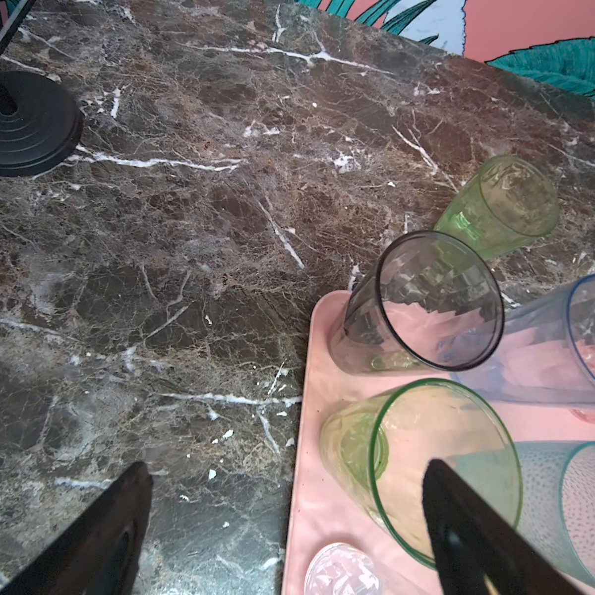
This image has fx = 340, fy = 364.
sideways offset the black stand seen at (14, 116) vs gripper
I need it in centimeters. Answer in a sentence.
Measured sideways from the fingers, the position of the black stand seen at (14, 116) is 25.6 centimeters left.

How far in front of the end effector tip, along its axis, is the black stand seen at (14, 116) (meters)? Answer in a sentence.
Moving straight along its axis, the tool tip reaches the level of the black stand seen at (14, 116) after 0.301 meters.

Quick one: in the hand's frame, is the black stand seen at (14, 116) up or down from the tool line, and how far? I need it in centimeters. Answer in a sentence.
The TCP, moving up or down in the tool frame to center on the black stand seen at (14, 116), needs to go 8.1 centimeters up.

